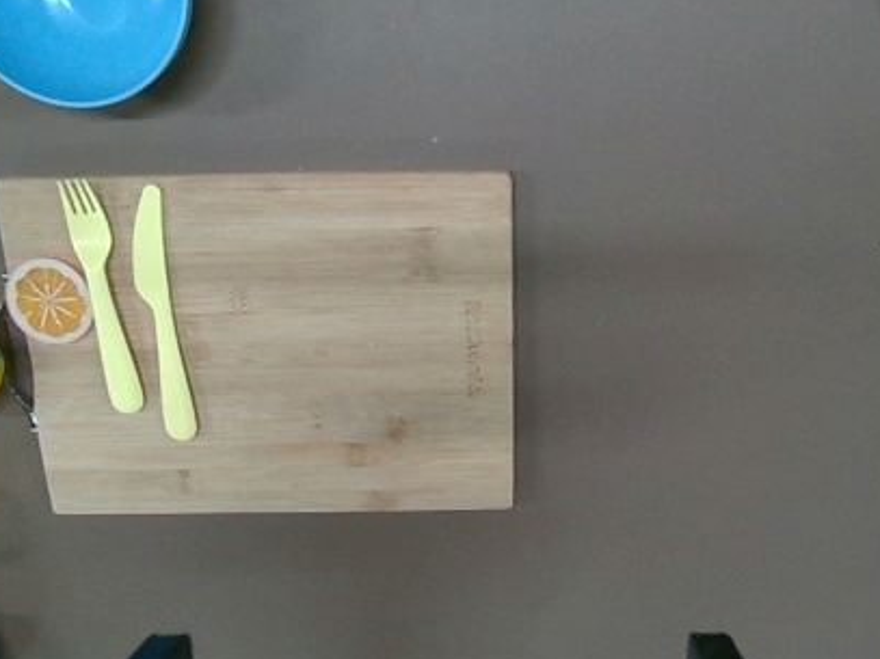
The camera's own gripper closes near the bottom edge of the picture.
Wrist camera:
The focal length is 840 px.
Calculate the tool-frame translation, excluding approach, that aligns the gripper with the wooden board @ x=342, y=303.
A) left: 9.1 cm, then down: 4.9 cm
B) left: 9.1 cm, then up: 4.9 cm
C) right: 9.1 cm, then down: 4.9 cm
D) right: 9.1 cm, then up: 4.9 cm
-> B
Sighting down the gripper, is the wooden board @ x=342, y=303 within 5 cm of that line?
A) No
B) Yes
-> A
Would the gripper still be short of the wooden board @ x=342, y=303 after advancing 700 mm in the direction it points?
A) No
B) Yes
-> A
